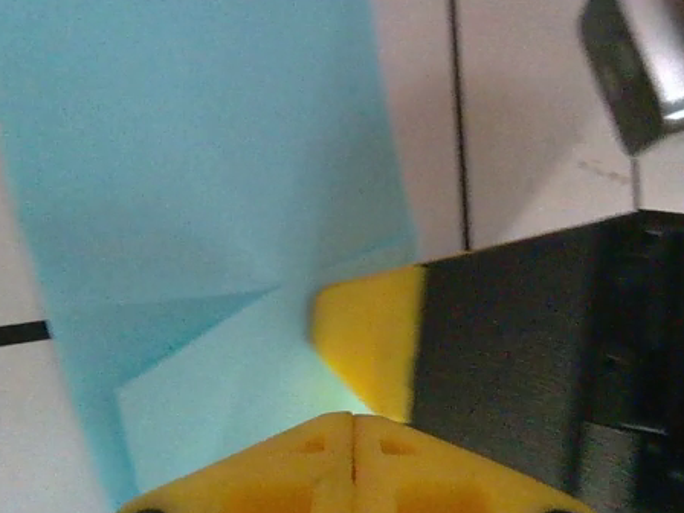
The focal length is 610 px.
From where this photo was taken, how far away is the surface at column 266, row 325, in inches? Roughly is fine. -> About 6 in.
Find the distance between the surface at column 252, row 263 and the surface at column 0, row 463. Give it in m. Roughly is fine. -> About 0.07 m.
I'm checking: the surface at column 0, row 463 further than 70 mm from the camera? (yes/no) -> Yes.
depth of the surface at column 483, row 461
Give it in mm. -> About 77 mm.
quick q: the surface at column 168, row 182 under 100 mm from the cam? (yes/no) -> No.
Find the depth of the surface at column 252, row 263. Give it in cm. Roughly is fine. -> About 15 cm.
